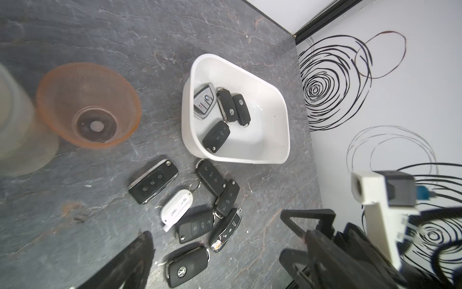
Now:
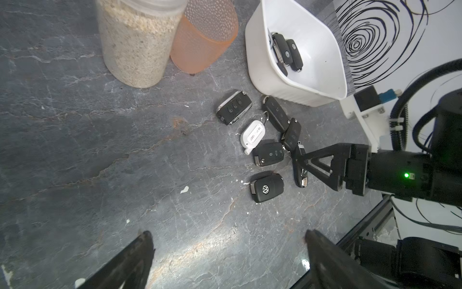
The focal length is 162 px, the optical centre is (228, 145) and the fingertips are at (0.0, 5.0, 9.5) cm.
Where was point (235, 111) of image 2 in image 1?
[152, 188]
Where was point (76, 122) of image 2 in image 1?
out of view
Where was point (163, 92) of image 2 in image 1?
[55, 174]
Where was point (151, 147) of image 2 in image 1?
[21, 248]
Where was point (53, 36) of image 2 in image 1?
out of view
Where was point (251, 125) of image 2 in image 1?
[175, 197]
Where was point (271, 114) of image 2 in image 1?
[203, 180]
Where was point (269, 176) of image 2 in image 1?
[190, 253]
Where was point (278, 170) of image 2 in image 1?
[205, 240]
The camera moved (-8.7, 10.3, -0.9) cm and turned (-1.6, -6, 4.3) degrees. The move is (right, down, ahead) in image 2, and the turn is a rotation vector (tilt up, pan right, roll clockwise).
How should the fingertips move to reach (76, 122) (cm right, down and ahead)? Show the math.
Same point in image 1: out of view, so can't triangulate
Estimated depth ~ 15.9 cm
Right of the camera = (x - centre x) * depth / focal length = (76 - 228) * 15.9 / 162 = -14.9 cm
Down from the camera = (y - centre y) * depth / focal length = (122 - 145) * 15.9 / 162 = -2.3 cm
Offset = (right, down, depth) - fingertips = (-14.9, -2.3, 15.9) - (0.0, 5.0, 9.5) = (-14.9, -7.3, 6.4) cm
Is that point where the fingertips would close? no
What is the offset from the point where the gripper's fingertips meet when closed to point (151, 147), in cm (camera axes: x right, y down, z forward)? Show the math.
Same point in image 1: (21, 248)
Lens distortion: small
Without the rotation = (21, 248) rotated by (1.6, 6, -4.3) degrees = (70, 244)
Disparity in y = 244 - 147 = 97 px
Pixels from centre = 244 - 145 = 99 px
Depth = (focal length * move down - pixels from centre * move ahead) / disparity = (162 * 10.3 - 99 * (-0.9)) / 97 = (1668.6 - (-89.1)) / 97 = 1757.7 / 97 = 18.1 cm
Right of the camera ~ -8.7 cm
Down from the camera ~ 0.1 cm
Offset = (right, down, depth) - fingertips = (-8.7, 0.1, 18.1) - (0.0, 5.0, 9.5) = (-8.7, -4.9, 8.6) cm
Is that point where the fingertips would close? no
